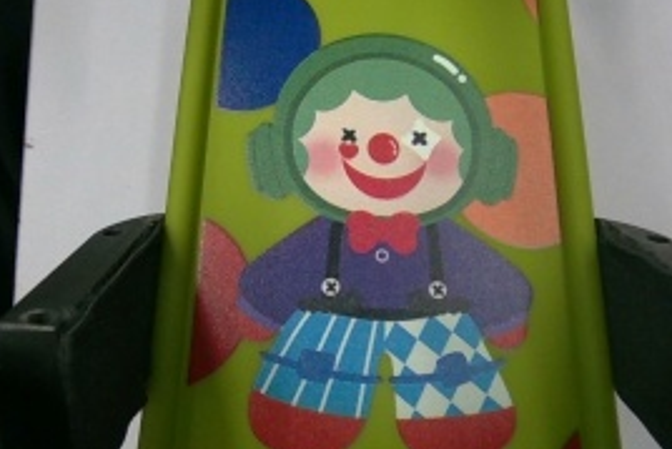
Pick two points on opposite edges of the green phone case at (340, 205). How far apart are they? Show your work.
Actual span ≈ 6.5 cm
Edge pixels: (169, 205), (590, 205)
Span in pixels = 590 − 169 = 421 px
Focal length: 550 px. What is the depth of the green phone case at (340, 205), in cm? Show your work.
Depth = focal length × actual span ÷ span in pixels = 550 × 6.5 ÷ 421 = 8.5 cm
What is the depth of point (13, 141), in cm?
23.6
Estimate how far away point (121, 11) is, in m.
0.19
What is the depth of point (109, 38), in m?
0.18
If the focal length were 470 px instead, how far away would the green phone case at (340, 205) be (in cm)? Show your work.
Depth = focal length × actual span ÷ span in pixels = 470 × 6.5 ÷ 421 = 7.3 cm
